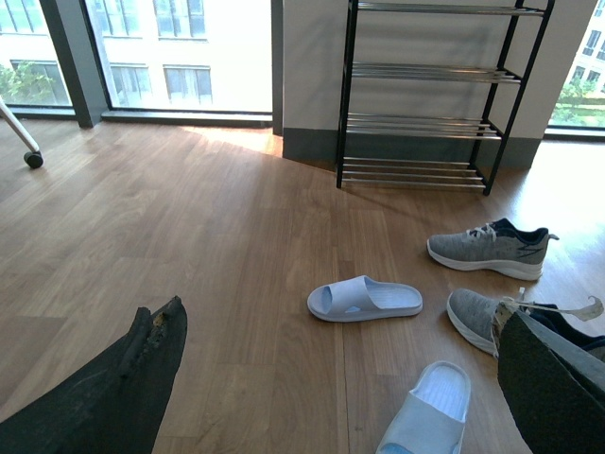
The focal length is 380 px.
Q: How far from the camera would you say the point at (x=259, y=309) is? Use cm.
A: 78.0 cm
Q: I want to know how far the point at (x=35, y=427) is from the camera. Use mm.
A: 61 mm
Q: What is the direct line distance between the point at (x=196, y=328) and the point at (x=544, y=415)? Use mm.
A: 720 mm
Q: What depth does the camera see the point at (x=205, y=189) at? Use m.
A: 1.237 m
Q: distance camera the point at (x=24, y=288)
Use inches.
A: 32.6 in
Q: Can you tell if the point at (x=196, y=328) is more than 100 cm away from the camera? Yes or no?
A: No
